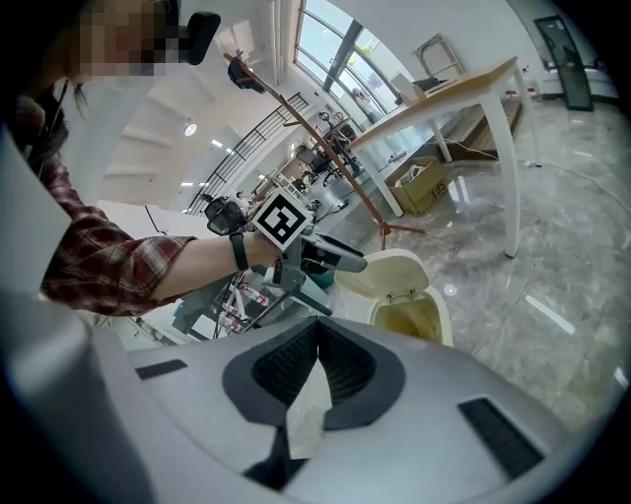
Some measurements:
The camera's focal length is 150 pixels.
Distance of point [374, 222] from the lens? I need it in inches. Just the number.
54.9

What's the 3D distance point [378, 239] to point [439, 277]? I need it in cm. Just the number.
66.4

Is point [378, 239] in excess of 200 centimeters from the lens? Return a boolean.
false

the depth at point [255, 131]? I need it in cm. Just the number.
506.5

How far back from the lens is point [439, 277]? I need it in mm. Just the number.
680

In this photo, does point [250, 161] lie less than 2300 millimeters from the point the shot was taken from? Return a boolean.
false

